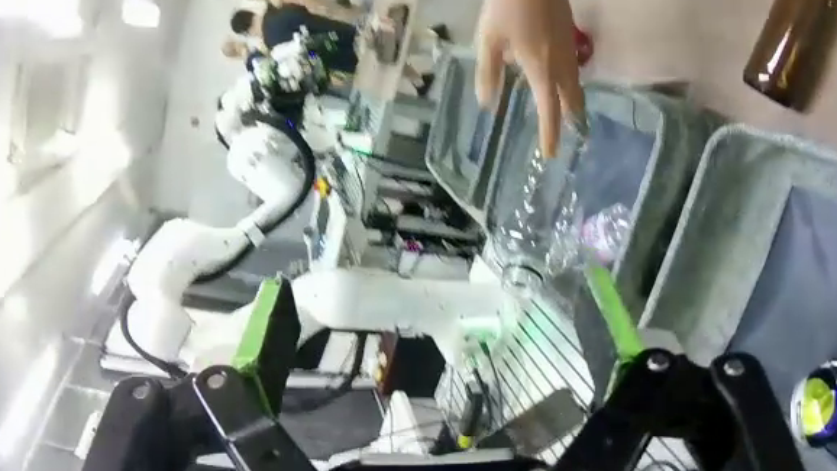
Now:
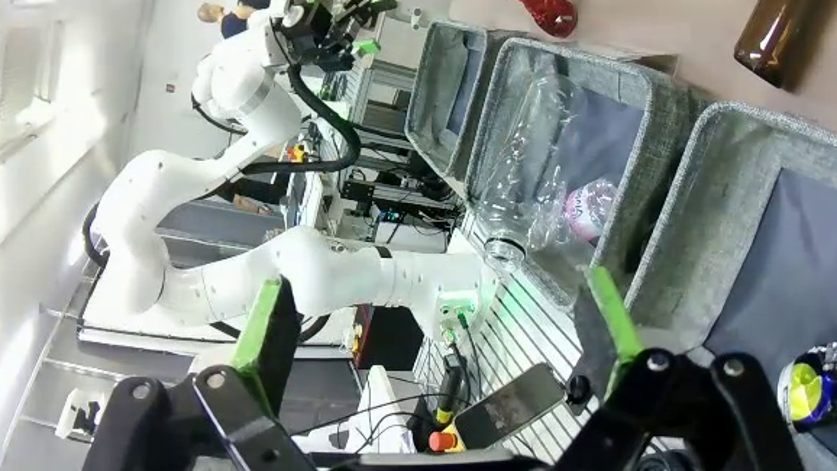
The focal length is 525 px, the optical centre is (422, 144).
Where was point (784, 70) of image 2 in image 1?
[792, 90]
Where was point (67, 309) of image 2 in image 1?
[90, 336]
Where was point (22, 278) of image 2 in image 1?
[45, 307]
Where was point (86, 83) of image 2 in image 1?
[110, 116]
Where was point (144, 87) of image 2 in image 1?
[169, 120]
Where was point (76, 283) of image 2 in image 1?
[99, 312]
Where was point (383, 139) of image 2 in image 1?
[405, 170]
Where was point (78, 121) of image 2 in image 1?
[103, 152]
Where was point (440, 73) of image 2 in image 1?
[460, 105]
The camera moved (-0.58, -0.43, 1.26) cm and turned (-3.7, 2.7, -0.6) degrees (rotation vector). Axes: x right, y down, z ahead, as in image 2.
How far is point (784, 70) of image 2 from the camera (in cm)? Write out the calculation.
Same point in image 1: (792, 90)
Lens distortion: too large to triangulate
Estimated depth ≈ 33.4 cm
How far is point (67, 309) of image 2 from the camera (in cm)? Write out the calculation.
Same point in image 1: (90, 336)
Lens distortion: too large to triangulate
Estimated depth ≈ 310.2 cm
